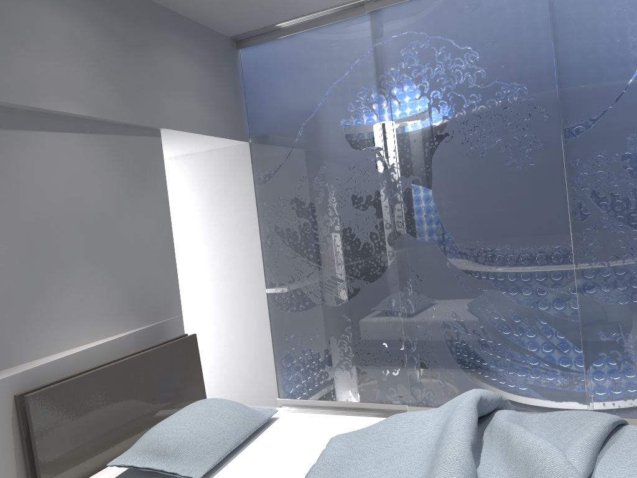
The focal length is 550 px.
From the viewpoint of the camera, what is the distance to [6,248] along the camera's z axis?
232 cm

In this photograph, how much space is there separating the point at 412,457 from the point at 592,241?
5.85ft

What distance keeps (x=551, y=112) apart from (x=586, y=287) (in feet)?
3.34

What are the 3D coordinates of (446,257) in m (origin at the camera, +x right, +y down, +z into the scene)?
(0.81, 0.12, 3.49)

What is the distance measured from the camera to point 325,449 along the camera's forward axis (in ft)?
6.89

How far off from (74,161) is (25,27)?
617 mm

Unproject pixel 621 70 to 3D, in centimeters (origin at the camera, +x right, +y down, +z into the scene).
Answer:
(164, -91, 298)

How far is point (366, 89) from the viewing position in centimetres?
366

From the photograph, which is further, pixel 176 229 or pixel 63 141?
pixel 176 229

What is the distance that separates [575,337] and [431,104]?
5.36 ft

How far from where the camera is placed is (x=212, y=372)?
14.5 ft

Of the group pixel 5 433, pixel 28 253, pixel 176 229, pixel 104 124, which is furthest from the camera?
pixel 176 229

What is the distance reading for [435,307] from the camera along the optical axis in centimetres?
355

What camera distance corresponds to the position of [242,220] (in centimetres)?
418

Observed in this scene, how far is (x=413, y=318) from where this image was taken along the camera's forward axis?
3.62 meters

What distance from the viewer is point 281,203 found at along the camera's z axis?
157 inches

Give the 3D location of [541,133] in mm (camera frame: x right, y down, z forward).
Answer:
(1293, -611, 3199)

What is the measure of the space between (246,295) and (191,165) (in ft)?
3.66

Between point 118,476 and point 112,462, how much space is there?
8 centimetres

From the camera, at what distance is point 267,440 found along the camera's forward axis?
244cm

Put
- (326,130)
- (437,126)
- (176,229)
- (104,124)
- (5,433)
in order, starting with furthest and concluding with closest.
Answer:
1. (176,229)
2. (326,130)
3. (437,126)
4. (104,124)
5. (5,433)

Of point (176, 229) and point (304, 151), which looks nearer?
point (304, 151)

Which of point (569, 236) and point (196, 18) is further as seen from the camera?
point (196, 18)
